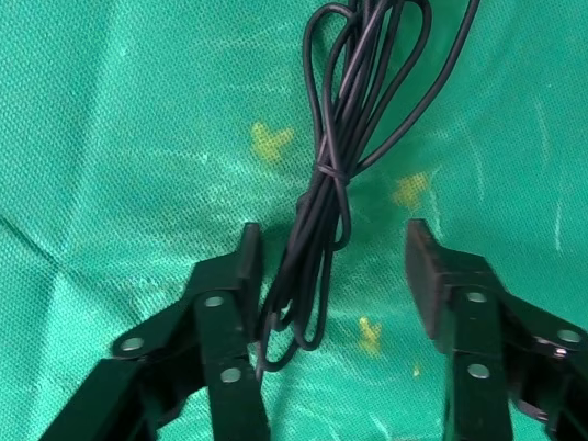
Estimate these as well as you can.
- pixel [405, 210]/pixel [335, 43] farther from lens: pixel [405, 210]
- pixel [48, 217]/pixel [530, 183] farther from lens: pixel [530, 183]
- pixel [80, 97]/pixel [106, 422] farther from lens: pixel [80, 97]
- pixel [585, 79] depth: 18.5 cm
